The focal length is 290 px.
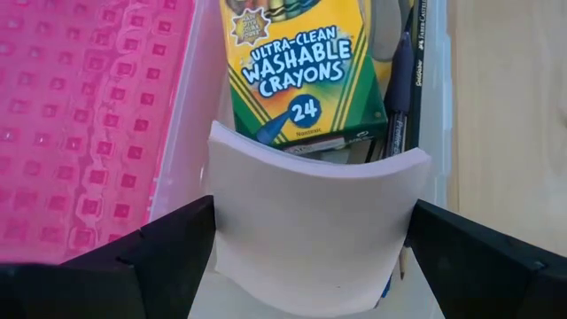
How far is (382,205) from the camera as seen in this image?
9.1cm

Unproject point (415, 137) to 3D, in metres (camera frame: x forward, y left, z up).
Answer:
(0.148, -0.067, 0.013)

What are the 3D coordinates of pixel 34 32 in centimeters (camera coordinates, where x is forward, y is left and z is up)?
(17.4, 15.4, 8.0)

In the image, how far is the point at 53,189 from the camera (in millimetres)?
160

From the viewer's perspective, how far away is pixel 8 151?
0.160 metres

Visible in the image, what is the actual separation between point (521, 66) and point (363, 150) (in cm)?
12.1

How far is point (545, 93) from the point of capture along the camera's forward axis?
174 millimetres

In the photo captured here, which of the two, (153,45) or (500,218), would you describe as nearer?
(500,218)

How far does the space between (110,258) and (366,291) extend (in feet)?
0.306

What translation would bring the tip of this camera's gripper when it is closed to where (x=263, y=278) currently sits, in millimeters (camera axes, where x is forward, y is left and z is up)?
(3, 19, -27)

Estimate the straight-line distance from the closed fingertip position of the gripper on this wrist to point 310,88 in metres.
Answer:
0.061

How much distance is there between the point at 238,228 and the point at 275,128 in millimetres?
54

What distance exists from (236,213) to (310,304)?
5.0 cm

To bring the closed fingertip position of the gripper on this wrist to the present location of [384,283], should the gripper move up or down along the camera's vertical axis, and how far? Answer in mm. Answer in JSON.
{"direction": "down", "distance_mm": 31}

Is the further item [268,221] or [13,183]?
[13,183]

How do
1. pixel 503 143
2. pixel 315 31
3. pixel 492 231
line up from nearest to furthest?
1. pixel 492 231
2. pixel 315 31
3. pixel 503 143

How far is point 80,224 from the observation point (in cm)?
15.8

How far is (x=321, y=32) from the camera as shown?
0.140m

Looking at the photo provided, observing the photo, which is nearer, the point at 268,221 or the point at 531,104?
the point at 268,221

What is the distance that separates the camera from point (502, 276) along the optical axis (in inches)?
2.53

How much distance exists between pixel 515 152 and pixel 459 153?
0.108ft

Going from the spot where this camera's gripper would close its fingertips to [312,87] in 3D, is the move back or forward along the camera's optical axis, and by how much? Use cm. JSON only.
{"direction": "forward", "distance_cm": 2.7}

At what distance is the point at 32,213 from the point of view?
0.513 feet

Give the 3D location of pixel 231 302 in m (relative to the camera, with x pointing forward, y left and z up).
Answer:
(0.152, 0.029, -0.075)

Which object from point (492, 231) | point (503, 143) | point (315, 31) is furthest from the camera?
point (503, 143)

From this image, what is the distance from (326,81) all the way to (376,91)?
0.023 meters

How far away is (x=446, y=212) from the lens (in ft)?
0.294
